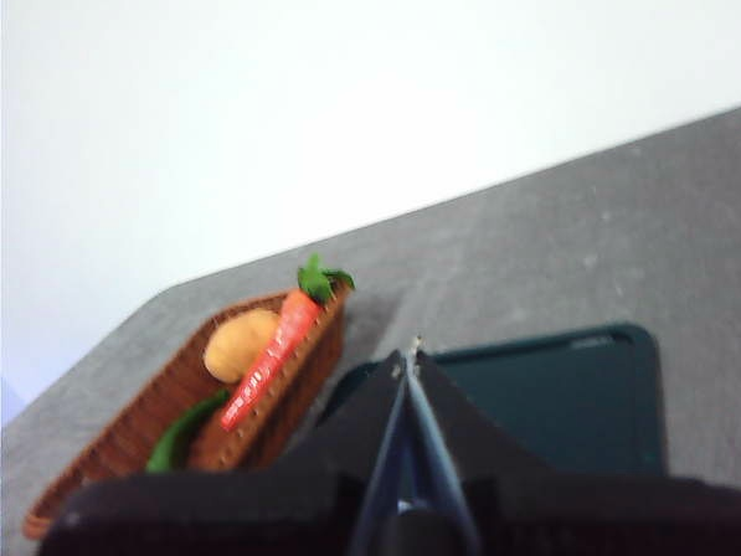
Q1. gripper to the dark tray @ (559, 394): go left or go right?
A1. Pretty sure it's right.

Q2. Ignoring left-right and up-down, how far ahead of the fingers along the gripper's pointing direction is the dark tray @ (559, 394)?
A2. Still 22 centimetres.

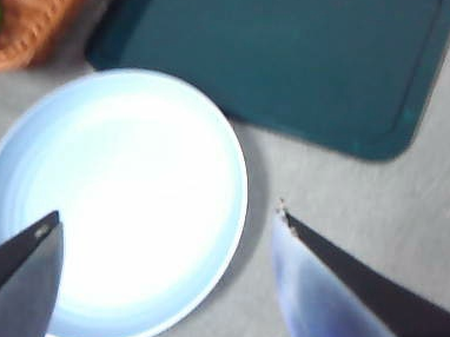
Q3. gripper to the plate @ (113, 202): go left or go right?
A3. Pretty sure it's left.

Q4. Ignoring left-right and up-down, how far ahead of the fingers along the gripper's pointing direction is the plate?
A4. Still 24 centimetres.

